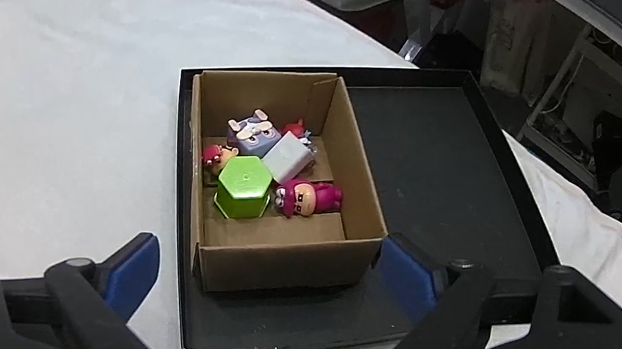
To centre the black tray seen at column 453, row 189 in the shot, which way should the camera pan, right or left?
right
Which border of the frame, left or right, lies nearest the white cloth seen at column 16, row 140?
left
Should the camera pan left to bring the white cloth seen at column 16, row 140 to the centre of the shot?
yes
